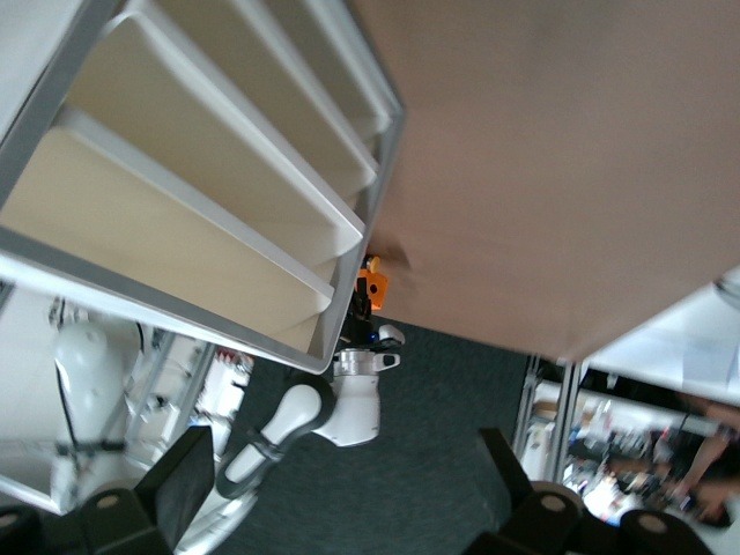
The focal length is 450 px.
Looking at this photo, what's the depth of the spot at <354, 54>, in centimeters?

Around 40.0 cm

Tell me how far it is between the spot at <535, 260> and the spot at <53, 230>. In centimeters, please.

Around 67.9 cm

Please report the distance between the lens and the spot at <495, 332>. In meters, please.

Around 1.300 m

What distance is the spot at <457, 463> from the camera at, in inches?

Around 74.2 in

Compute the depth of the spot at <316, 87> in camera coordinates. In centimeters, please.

Around 35.4 cm

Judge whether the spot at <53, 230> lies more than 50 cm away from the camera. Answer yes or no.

No

